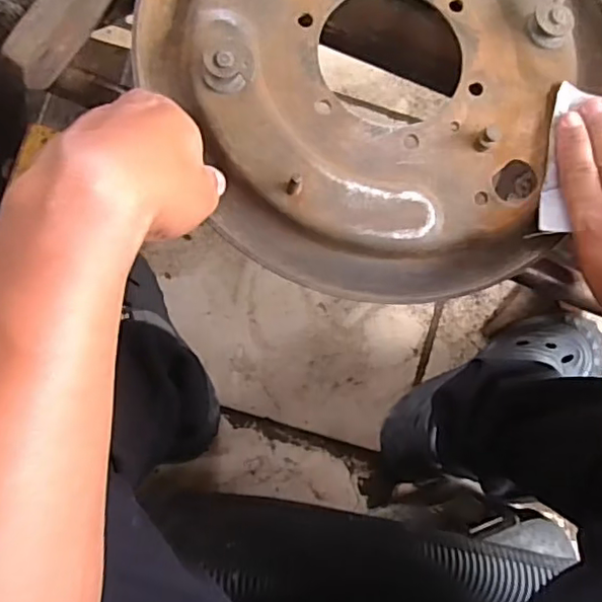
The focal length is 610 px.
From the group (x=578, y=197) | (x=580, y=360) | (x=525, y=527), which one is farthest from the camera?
(x=580, y=360)

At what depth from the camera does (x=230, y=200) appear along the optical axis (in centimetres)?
36.5

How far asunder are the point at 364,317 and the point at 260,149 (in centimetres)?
39.2

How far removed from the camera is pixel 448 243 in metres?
0.370

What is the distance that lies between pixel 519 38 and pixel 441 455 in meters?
0.397

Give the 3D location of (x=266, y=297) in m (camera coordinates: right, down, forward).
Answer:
(-0.040, -0.004, 0.721)

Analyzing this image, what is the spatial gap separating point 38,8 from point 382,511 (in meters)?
0.562

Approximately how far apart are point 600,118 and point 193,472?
0.533m

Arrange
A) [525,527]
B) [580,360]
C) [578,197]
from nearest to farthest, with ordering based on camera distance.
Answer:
[578,197]
[525,527]
[580,360]

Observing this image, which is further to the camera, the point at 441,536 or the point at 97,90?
the point at 441,536

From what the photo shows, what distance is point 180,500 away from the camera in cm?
51.5

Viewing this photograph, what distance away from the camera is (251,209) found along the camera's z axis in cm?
36.7

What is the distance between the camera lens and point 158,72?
37.5 cm

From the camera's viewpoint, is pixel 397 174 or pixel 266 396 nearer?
pixel 397 174

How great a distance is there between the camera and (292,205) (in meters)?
0.357

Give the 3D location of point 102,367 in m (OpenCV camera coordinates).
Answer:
(-0.077, 0.026, 0.243)

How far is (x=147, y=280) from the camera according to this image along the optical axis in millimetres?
692

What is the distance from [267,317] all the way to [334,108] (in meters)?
0.378

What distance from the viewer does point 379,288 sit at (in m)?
0.372

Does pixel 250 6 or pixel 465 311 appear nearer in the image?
pixel 250 6

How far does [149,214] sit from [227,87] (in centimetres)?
14.3

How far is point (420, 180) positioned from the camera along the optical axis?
370mm

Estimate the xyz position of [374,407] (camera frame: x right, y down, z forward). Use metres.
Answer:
(0.087, 0.125, 0.712)
